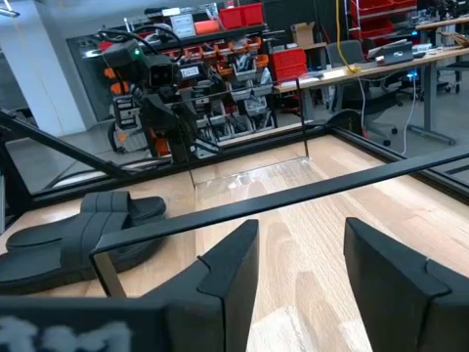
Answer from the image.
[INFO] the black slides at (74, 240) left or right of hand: left
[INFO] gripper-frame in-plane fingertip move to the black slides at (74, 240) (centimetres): left 26 and down 16
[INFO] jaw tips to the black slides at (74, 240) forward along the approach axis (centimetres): 24
